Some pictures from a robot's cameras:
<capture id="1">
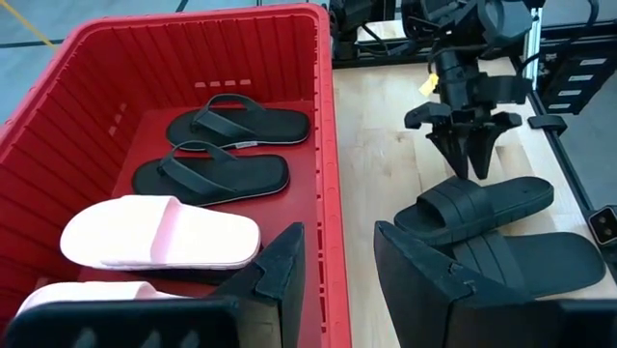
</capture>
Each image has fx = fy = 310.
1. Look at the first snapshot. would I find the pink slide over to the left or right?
left
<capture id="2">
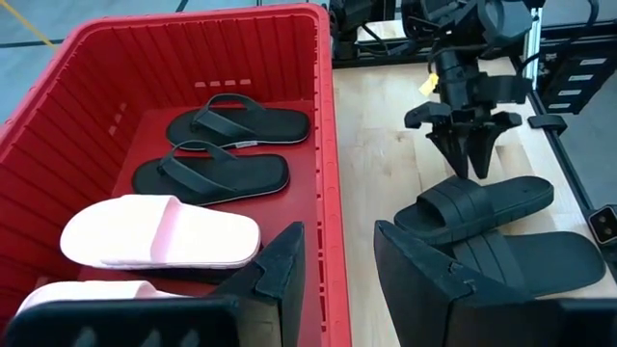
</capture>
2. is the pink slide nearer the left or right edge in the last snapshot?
left
